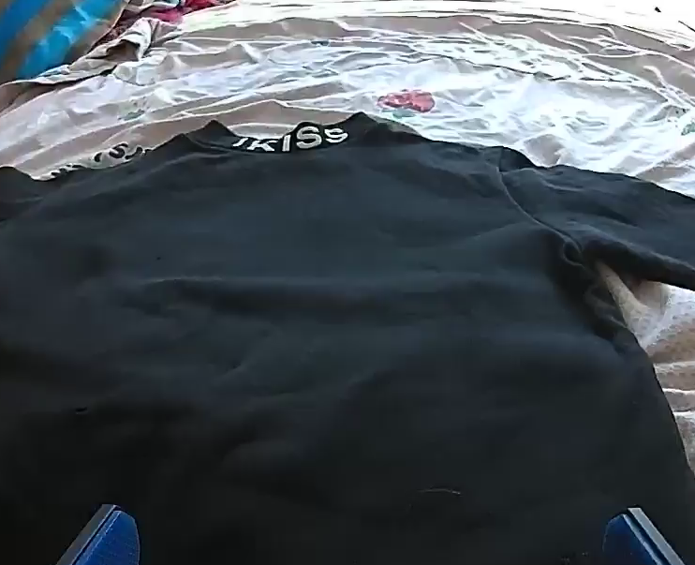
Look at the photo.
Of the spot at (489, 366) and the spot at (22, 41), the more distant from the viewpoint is the spot at (22, 41).
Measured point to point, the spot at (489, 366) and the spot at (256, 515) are 0.114 meters apart.
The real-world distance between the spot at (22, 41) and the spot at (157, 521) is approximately 0.870 meters.
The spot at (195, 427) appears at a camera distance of 0.204 meters.
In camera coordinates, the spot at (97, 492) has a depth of 0.186 meters.
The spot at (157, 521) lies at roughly 0.177 meters from the camera.
